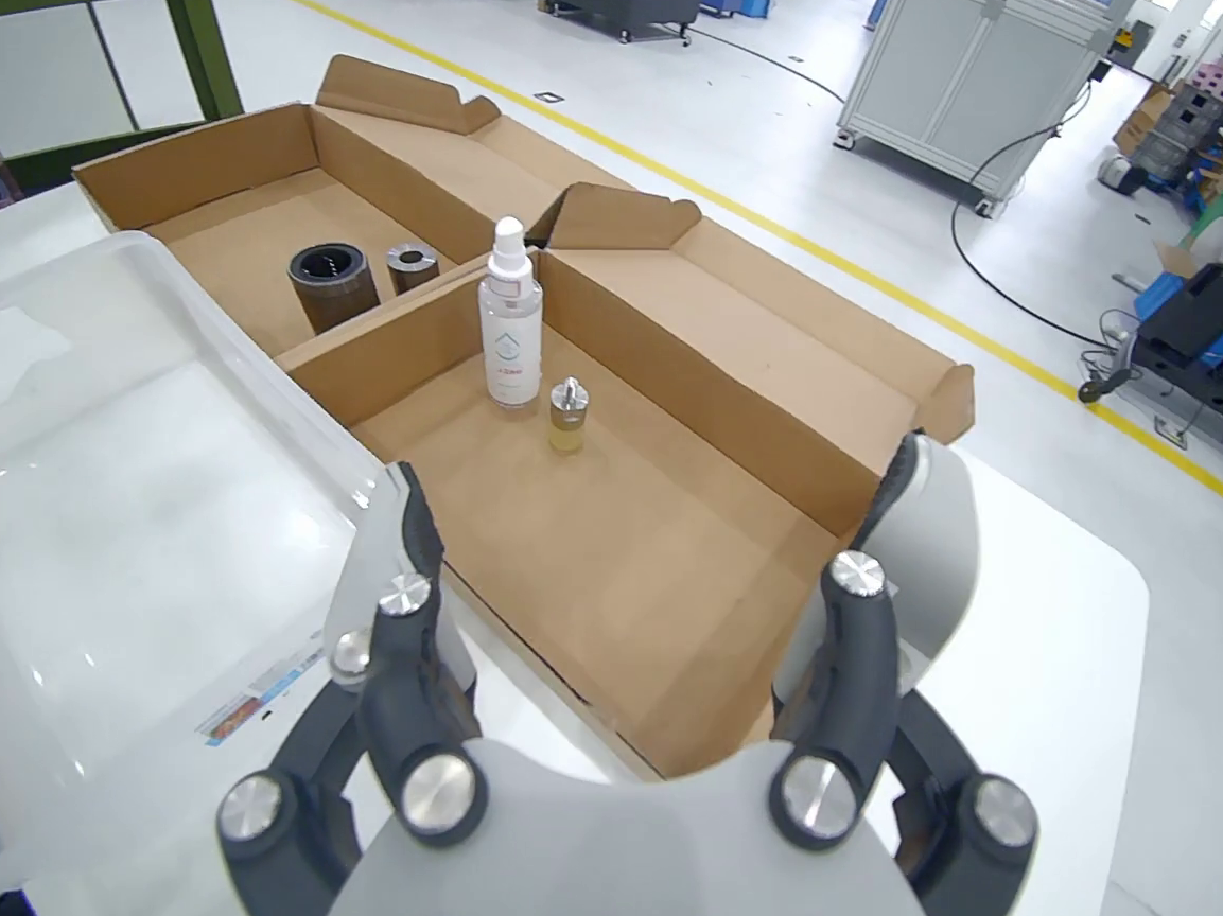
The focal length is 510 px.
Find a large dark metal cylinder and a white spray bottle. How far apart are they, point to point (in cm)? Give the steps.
Large dark metal cylinder: at (326, 287), depth ≈ 33.5 cm
White spray bottle: at (508, 331), depth ≈ 32.8 cm
Difference in the image plane ≈ 13.0 cm
Depth difference = 33.5 - 32.8 = 0.7 cm
Total distance = √(difference in the image plane² + depth difference²) = √(13.0² + 0.7²) = 13.0 cm
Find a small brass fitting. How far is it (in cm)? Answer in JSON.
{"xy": [566, 420], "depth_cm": 34.3}
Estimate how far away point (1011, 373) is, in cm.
164.2
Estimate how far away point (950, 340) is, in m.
1.69
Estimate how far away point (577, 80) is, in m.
2.55
